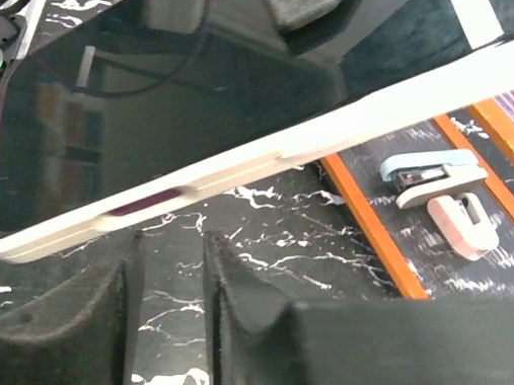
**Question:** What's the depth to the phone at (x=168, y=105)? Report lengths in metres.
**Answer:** 0.101m

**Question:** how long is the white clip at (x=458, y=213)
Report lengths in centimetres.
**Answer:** 6.4cm

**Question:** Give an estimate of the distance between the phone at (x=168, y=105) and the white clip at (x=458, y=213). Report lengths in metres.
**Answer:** 0.414m

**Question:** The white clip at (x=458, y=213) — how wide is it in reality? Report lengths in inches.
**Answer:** 1.7in

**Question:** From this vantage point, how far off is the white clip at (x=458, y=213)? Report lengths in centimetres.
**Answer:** 42.0cm

